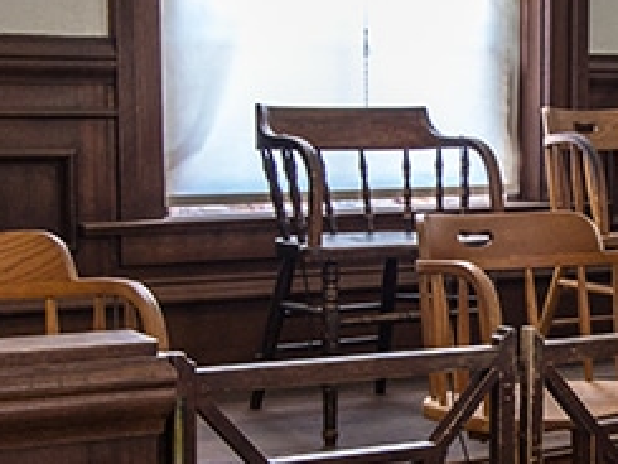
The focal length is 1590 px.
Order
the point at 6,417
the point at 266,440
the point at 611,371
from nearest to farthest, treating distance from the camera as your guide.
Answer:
the point at 6,417 → the point at 266,440 → the point at 611,371

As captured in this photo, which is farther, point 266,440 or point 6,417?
point 266,440

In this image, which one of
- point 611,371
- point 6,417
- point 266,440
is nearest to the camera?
point 6,417

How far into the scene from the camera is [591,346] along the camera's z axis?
2025mm

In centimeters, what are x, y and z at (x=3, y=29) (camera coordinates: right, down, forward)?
(-72, -48, 398)

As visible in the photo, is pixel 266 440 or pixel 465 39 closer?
pixel 266 440

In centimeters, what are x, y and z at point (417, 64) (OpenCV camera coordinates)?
(31, -48, 461)

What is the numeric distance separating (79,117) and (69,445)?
2.60m

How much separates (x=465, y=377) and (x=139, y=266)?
147 cm

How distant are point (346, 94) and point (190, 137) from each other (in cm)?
47

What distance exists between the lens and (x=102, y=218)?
4114 mm

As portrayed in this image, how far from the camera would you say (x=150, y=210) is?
4.15 meters

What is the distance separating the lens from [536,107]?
15.5 feet

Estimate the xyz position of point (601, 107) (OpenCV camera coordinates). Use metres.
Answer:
(0.90, -0.39, 4.86)

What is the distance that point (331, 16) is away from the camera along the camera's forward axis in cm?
447

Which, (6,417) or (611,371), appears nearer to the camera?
(6,417)

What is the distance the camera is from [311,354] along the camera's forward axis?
13.1 feet

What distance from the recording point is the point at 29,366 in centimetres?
151

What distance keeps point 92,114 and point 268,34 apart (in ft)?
1.92

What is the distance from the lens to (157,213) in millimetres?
4160

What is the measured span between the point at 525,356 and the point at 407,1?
9.07 ft

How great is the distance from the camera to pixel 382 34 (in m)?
4.55

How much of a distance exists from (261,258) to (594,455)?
2221mm
